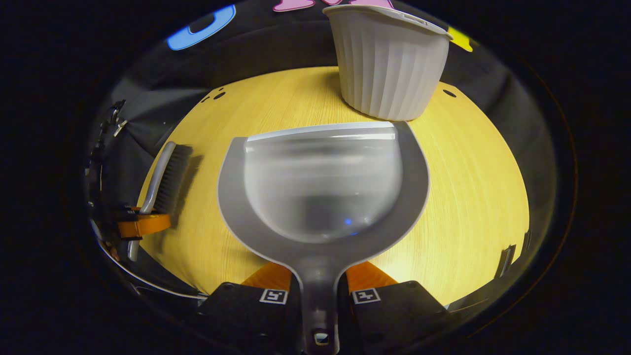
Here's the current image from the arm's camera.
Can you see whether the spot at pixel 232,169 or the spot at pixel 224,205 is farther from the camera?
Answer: spot at pixel 232,169
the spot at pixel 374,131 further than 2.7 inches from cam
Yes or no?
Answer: Yes
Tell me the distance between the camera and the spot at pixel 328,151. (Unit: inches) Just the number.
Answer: 6.4
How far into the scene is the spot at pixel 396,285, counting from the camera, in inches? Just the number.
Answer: 2.4
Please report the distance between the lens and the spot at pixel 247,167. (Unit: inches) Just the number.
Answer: 6.8
